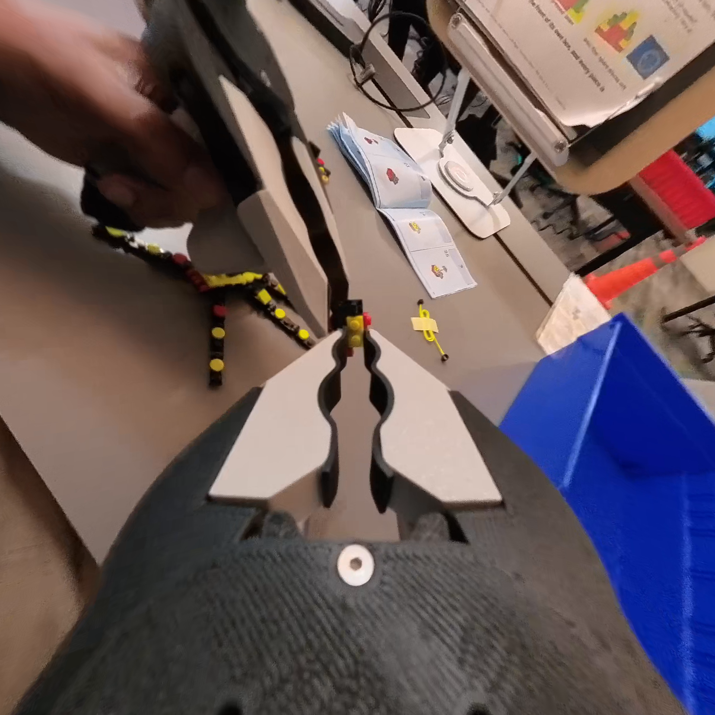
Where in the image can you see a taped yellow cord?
[427,327]

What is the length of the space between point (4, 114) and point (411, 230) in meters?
0.330

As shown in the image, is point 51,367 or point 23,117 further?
point 51,367

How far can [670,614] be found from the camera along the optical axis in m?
0.249

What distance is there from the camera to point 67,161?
0.156m

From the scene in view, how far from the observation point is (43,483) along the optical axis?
0.486 ft

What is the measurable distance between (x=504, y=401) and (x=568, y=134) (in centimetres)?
31.4

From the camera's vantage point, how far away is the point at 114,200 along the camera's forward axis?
150 mm

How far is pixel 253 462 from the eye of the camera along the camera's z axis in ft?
0.233

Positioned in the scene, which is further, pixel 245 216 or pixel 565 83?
pixel 565 83

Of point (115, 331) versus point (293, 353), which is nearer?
point (115, 331)

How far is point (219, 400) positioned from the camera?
0.637 ft

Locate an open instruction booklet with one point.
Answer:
(406, 201)

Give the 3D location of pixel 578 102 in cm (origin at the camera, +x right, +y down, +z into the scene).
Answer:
(24.4, -28.1, 33.1)

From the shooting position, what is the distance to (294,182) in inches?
6.10

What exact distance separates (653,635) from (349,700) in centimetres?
36.8

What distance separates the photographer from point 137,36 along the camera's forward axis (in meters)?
0.290

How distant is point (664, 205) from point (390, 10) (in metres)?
1.828

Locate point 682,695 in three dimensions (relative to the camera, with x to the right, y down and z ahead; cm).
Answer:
(22.6, 23.5, 20.8)
